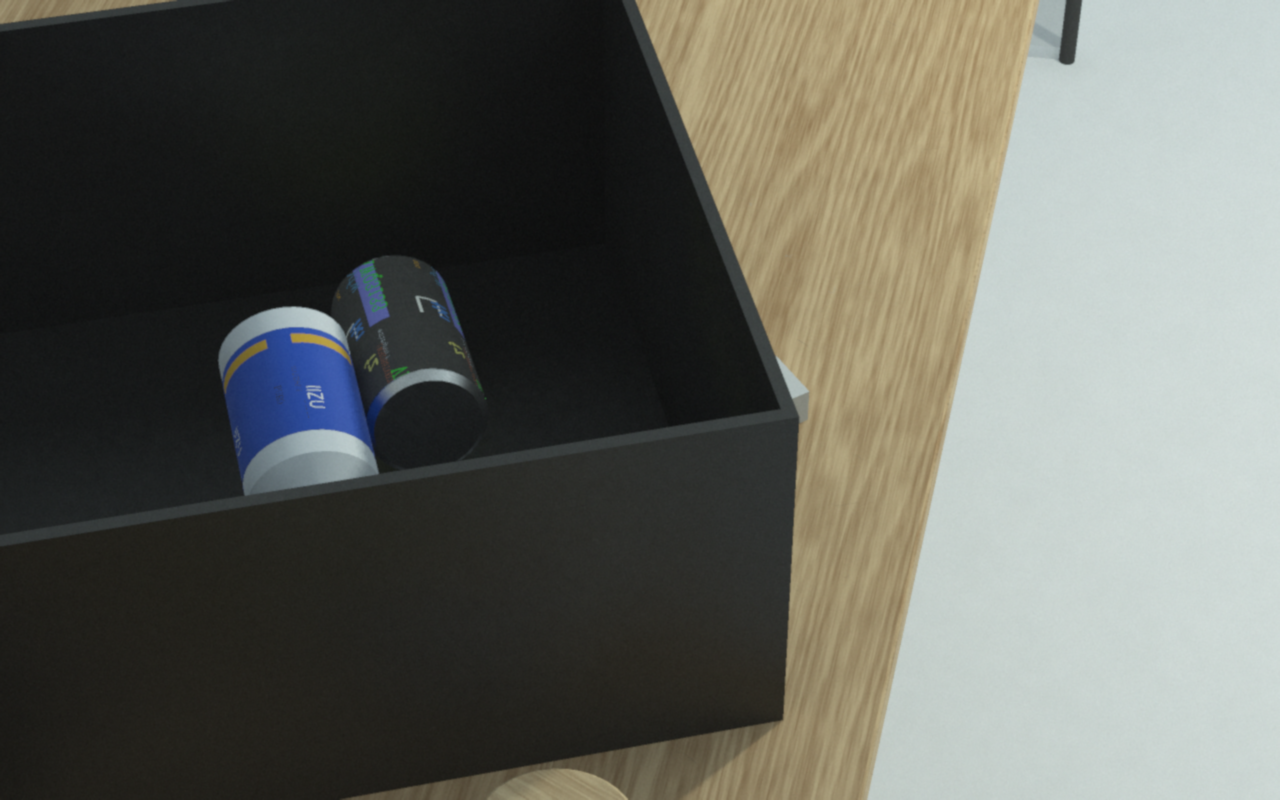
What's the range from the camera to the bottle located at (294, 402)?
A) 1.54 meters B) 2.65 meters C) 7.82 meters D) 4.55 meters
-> A
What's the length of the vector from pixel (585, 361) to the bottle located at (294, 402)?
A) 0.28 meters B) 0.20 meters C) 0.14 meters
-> A
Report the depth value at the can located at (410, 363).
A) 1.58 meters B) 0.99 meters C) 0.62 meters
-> A
